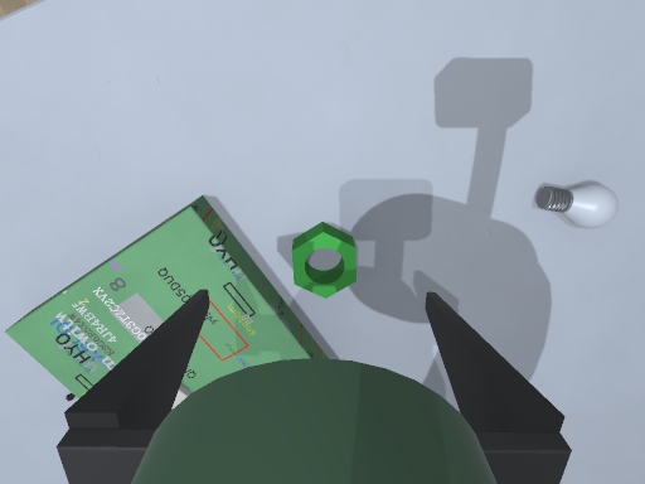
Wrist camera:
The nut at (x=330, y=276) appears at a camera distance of 25 centimetres.
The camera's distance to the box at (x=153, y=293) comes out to 24 centimetres.
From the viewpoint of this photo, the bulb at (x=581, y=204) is 23 centimetres away.
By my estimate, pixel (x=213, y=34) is 21 centimetres from the camera.
